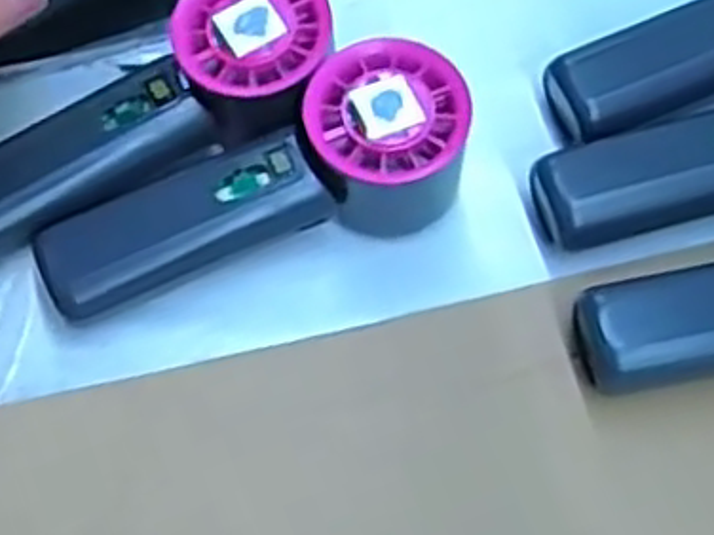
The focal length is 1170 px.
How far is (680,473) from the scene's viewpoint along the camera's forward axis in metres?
0.405

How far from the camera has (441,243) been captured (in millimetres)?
432

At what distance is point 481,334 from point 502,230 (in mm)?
43

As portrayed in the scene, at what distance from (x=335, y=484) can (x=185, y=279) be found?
0.294ft

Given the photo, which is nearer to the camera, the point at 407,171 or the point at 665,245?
the point at 407,171

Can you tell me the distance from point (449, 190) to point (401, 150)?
0.163 ft

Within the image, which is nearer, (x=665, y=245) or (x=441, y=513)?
(x=441, y=513)

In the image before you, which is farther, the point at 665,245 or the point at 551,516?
the point at 665,245

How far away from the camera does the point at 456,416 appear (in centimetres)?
40.7

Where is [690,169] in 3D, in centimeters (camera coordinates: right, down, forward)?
(11.8, -3.5, 41.8)

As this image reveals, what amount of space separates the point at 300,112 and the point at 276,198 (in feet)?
0.103

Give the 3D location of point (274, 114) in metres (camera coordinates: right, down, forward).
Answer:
(-0.029, -0.054, 0.411)

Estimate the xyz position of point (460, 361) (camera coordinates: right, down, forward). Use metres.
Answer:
(0.036, 0.033, 0.415)

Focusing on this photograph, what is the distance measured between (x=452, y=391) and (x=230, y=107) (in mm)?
127

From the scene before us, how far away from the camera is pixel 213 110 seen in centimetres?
41.3

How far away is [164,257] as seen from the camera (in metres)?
0.399

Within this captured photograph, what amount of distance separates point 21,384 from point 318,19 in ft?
0.542

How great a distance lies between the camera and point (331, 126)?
401 millimetres

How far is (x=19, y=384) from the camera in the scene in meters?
0.405

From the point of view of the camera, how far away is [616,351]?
15.47 inches

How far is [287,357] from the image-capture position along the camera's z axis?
41.0cm
